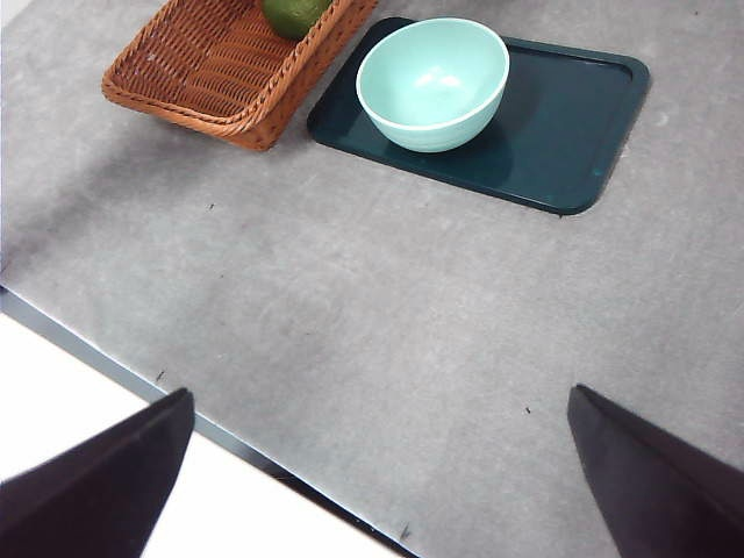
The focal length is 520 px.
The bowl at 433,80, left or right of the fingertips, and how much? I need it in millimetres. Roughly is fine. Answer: 45 right
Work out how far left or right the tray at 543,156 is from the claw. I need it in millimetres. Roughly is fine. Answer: 129 right
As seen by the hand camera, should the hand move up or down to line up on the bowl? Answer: up
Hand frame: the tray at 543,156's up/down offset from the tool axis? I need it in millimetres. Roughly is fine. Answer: 11 up
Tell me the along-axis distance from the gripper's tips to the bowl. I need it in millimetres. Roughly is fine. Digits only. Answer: 391
